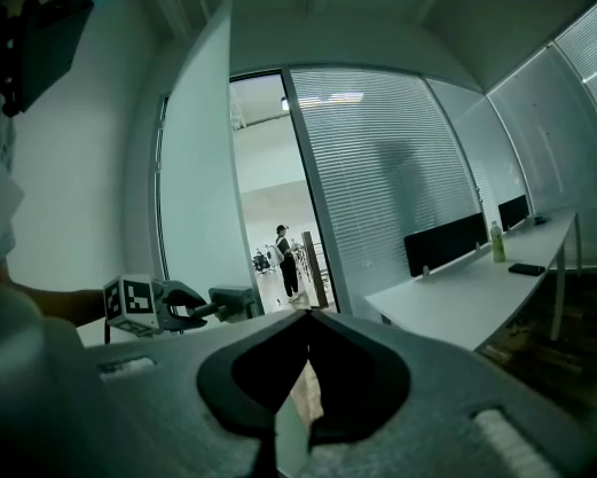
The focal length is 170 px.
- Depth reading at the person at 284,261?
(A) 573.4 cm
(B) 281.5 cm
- (B) 281.5 cm
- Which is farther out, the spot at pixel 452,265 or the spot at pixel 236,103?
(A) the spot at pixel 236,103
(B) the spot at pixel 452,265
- (A) the spot at pixel 236,103
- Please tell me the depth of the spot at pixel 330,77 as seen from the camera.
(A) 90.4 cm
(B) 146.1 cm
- (A) 90.4 cm
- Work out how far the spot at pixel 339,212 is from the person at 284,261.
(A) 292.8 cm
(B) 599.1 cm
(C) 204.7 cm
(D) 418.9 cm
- (C) 204.7 cm
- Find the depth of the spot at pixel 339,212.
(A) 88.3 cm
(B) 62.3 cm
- (A) 88.3 cm
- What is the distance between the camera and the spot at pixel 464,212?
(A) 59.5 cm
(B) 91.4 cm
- (B) 91.4 cm
